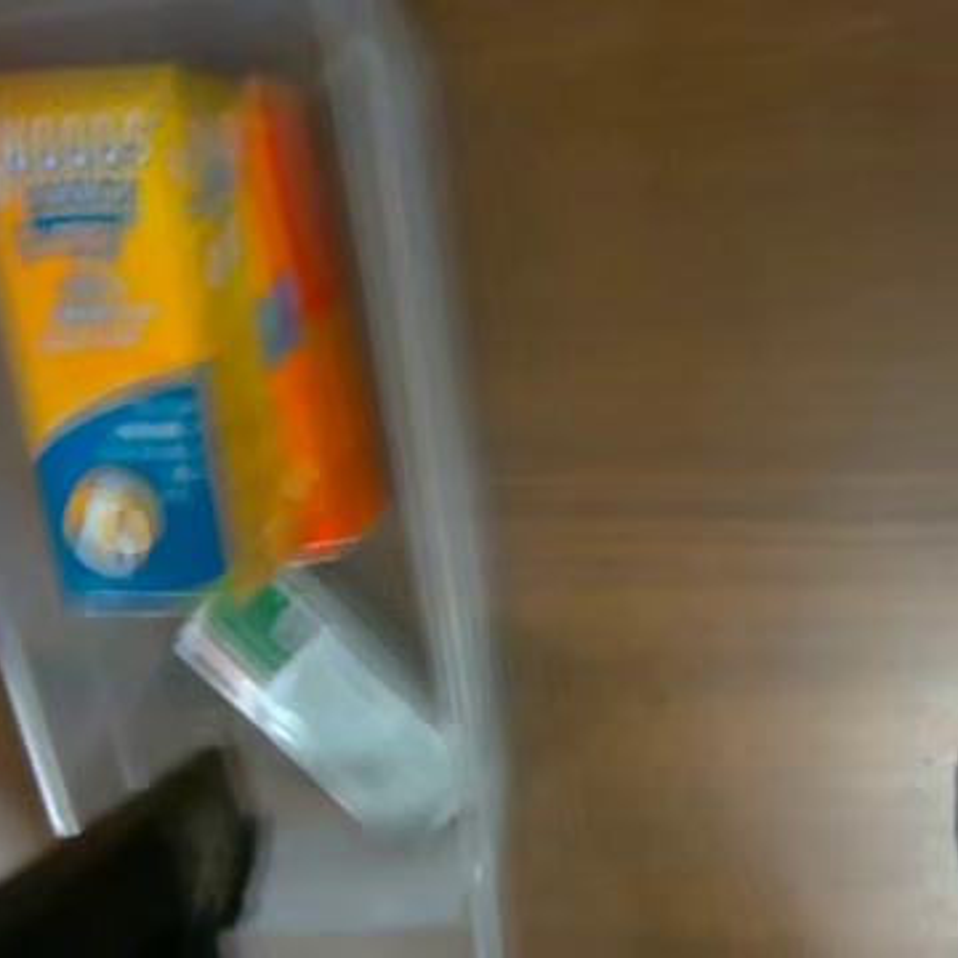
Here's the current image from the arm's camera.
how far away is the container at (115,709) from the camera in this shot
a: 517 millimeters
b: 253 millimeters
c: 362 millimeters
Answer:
c: 362 millimeters
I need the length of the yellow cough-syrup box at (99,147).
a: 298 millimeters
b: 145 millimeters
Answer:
b: 145 millimeters
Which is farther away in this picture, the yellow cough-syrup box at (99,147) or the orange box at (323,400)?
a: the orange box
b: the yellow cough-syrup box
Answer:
a: the orange box
